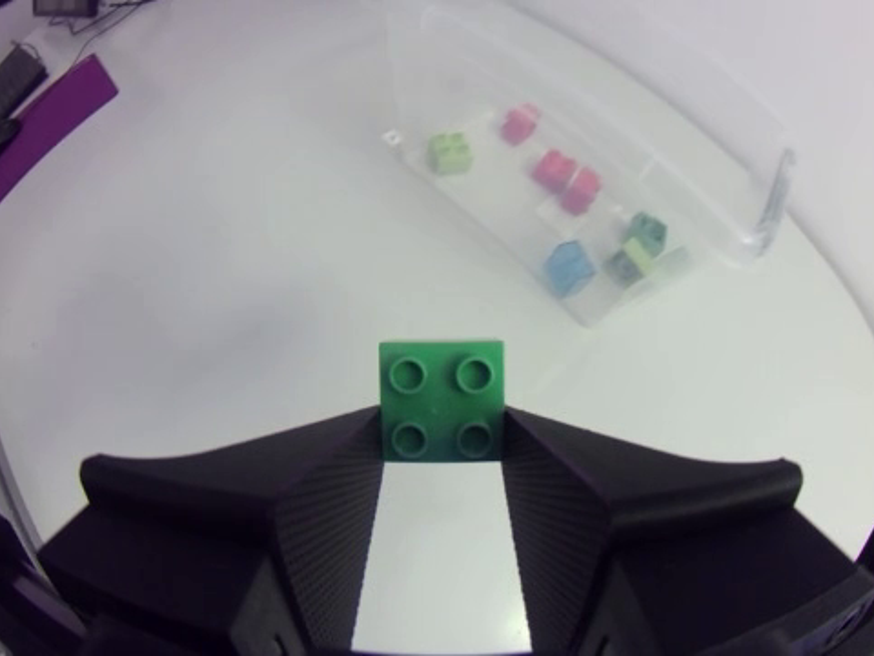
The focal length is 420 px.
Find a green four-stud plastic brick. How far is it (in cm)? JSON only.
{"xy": [441, 376], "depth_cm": 9.6}
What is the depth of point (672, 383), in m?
0.305
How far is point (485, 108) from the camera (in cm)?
22.8
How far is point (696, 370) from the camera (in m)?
0.314
